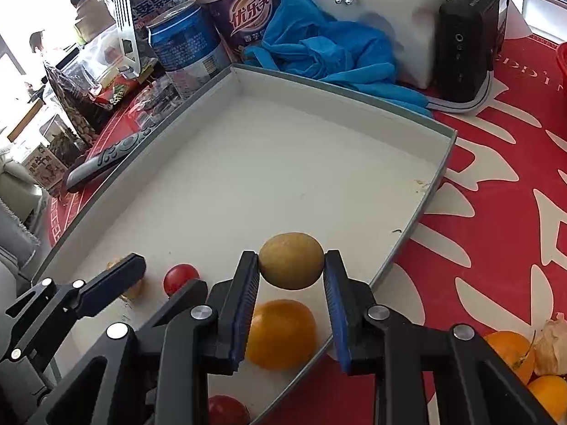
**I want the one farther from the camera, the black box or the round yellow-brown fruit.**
the black box

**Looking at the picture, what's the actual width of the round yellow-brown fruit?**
2.6 centimetres

